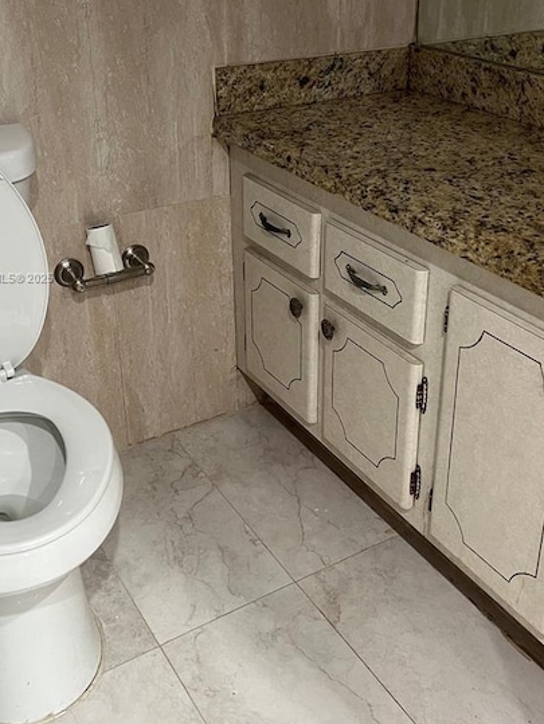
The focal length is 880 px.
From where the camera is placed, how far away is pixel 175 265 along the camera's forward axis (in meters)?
2.08

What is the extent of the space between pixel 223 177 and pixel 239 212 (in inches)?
3.7

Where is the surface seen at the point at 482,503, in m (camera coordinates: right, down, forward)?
(0.36, 0.24, 1.52)

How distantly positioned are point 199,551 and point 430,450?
23.0 inches

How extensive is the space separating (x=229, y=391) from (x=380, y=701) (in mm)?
950

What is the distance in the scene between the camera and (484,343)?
1.40 meters

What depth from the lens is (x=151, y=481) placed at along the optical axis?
6.99 ft

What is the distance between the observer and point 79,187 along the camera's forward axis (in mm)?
1877

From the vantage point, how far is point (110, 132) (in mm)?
1854

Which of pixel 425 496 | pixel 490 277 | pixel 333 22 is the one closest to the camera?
pixel 490 277

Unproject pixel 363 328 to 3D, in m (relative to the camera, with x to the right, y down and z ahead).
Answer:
(0.18, -0.07, 1.70)

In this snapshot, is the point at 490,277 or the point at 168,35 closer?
the point at 490,277

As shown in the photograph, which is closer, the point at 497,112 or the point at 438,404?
the point at 438,404

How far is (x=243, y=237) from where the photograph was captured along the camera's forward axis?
206cm

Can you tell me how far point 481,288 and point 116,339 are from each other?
3.23 ft

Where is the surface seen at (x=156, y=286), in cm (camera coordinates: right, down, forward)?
(-27, -18, 208)

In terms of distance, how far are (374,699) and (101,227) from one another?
3.53 ft

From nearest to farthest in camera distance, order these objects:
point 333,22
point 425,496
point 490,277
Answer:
point 490,277
point 425,496
point 333,22

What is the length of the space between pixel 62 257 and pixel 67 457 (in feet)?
1.93

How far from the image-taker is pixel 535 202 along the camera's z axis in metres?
1.45

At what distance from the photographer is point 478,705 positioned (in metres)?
1.59

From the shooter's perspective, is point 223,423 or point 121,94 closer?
point 121,94

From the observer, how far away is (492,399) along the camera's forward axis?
1421 millimetres
